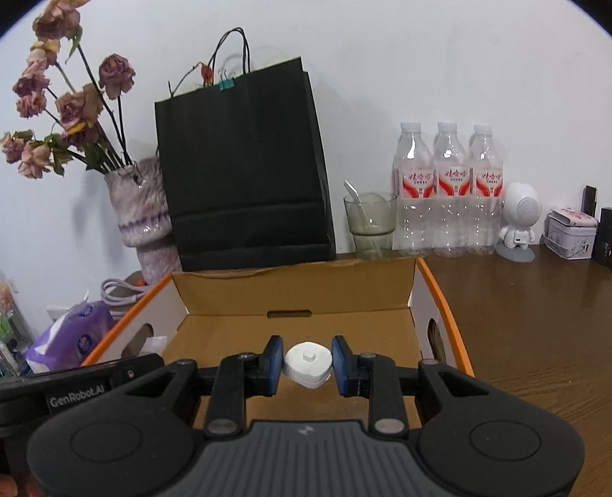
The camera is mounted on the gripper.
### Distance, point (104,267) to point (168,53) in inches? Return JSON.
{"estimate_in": 23.2}

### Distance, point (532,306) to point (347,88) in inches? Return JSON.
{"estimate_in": 17.2}

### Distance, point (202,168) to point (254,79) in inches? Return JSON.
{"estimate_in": 6.0}

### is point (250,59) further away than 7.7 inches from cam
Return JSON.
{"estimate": true}

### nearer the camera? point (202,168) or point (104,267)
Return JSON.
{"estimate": "point (202,168)"}

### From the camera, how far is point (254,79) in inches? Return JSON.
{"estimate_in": 12.6}

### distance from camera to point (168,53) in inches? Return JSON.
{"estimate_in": 15.0}

